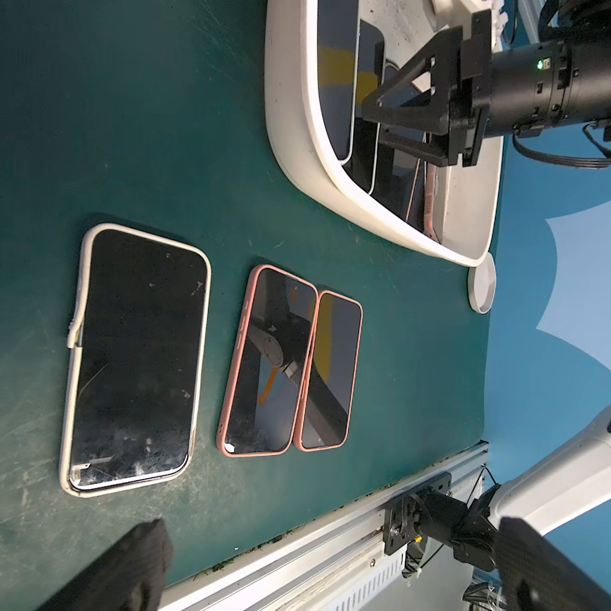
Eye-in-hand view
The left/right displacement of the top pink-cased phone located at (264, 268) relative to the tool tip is 6 centimeters to the left.
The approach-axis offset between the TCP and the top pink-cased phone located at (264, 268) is 21 centimeters.
